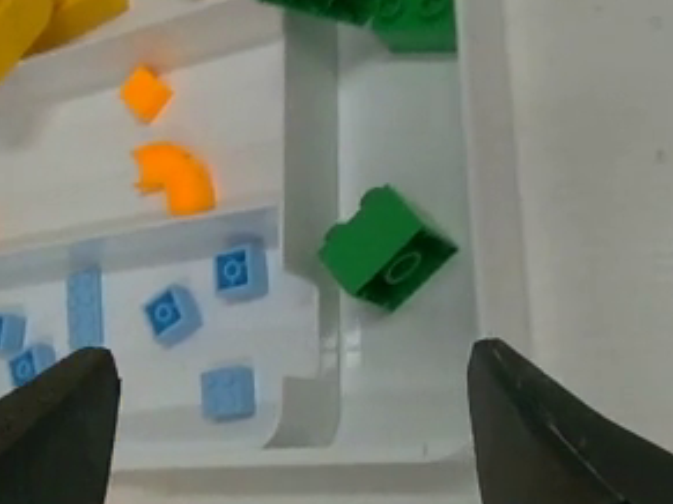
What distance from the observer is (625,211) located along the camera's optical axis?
0.28m

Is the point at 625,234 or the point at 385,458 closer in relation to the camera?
the point at 385,458

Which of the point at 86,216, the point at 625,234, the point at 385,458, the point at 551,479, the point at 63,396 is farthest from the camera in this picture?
the point at 86,216

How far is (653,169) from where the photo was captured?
275 mm

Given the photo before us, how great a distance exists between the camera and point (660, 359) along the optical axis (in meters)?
0.26

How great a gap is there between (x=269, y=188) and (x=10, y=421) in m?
0.23

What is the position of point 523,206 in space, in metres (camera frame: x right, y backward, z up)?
(0.059, -0.292, 0.014)

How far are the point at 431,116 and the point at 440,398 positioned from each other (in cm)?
9.5

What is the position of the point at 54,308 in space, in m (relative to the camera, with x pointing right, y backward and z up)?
(-0.115, -0.372, -0.023)

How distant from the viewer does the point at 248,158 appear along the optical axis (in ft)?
1.12

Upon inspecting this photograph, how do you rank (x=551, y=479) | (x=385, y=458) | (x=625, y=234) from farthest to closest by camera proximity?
(x=625, y=234), (x=385, y=458), (x=551, y=479)

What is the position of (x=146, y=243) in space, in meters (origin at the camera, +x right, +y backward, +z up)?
(-0.069, -0.334, 0.003)

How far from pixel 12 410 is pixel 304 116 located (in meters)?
0.20

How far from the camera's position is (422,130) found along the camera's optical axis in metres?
0.31

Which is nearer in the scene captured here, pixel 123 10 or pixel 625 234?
pixel 625 234

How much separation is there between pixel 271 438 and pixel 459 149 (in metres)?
0.11

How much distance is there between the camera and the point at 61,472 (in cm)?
12.0

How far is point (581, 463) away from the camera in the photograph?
9.3 centimetres

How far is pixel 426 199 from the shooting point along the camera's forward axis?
0.31 meters

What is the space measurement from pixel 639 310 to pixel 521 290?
1.38 inches

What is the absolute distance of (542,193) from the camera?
0.29m

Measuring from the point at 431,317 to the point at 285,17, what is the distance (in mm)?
110

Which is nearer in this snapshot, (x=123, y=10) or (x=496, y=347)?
(x=496, y=347)
